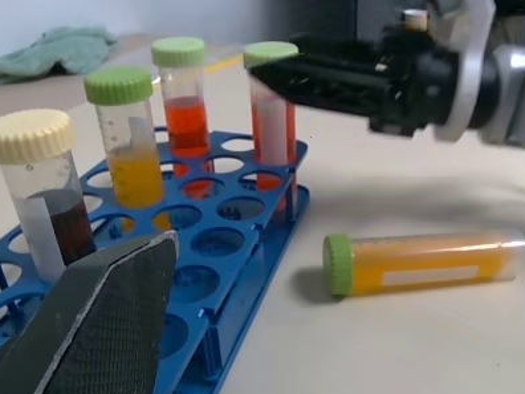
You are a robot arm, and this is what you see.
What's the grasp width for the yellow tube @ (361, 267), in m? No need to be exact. 0.03
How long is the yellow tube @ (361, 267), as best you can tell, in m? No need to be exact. 0.11
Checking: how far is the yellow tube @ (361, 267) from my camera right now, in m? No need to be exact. 0.29
